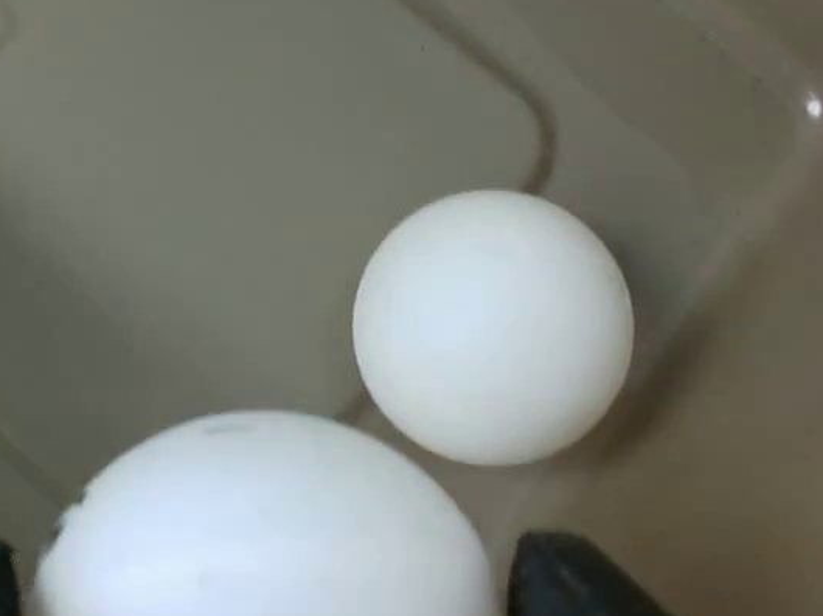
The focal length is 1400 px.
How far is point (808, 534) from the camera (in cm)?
16.7
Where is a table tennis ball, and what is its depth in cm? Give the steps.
Location: (489, 297)
Edges: (353, 328), (632, 328)
Size in the image = 632 - 353 = 279 px
Real size ≈ 3.8 cm
Distance from the camera = focal length * real size / size in the image = 1400 * 3.8 / 279 = 19.1 cm
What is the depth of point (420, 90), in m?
0.231
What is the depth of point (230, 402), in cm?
21.9
